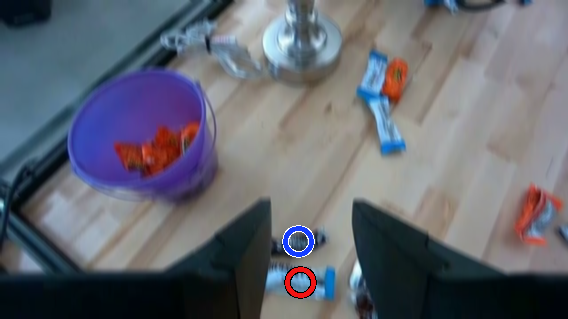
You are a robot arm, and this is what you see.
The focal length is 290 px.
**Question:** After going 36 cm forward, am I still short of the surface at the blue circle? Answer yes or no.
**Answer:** no

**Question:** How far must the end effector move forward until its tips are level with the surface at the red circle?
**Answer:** 15.0 cm

